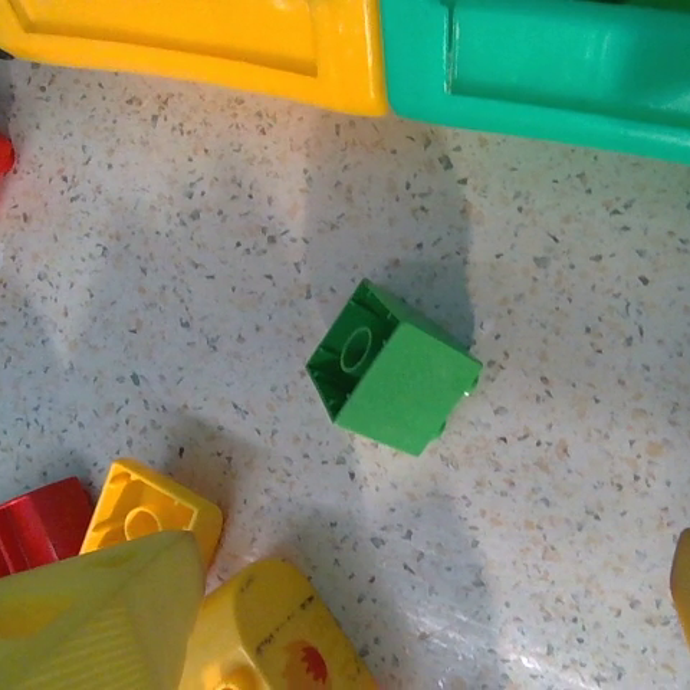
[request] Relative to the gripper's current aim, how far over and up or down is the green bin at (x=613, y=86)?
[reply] 37 millimeters right / 70 millimeters up
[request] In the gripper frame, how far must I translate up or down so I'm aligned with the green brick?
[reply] 8 millimeters up
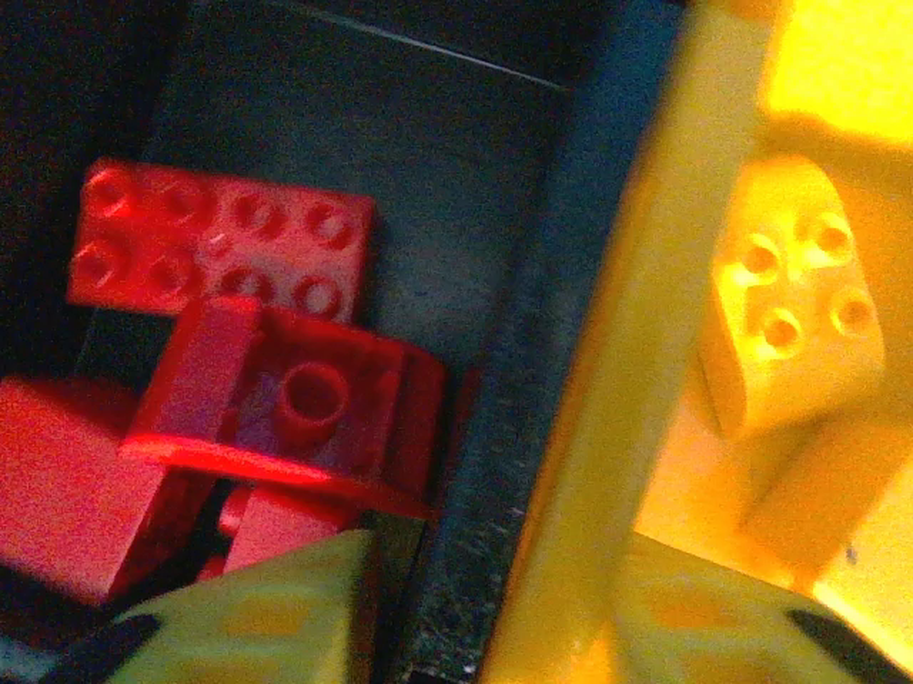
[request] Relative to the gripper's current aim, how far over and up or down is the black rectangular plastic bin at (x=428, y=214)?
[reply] 9 millimeters left / 40 millimeters up
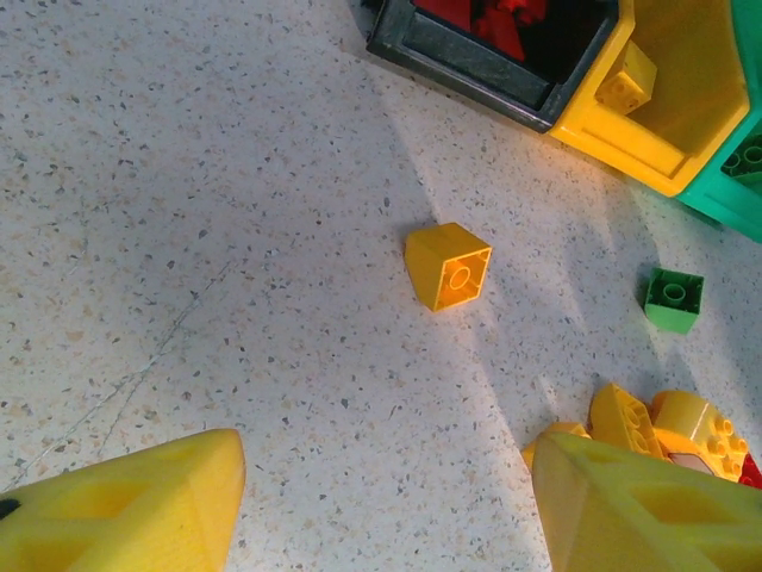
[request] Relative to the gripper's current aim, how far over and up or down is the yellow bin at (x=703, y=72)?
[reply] 213 millimeters right / 60 millimeters up
